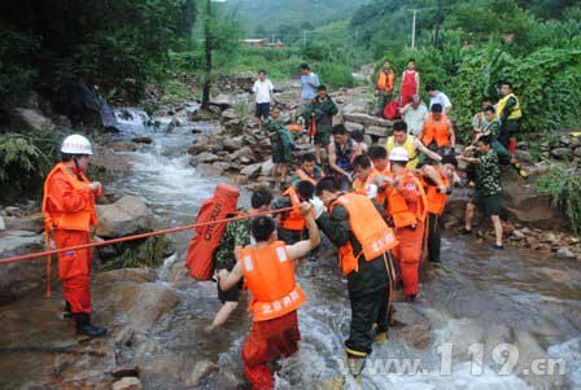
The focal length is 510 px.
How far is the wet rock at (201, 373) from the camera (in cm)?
418.0
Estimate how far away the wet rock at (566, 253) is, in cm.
726.2
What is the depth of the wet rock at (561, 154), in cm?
903.9
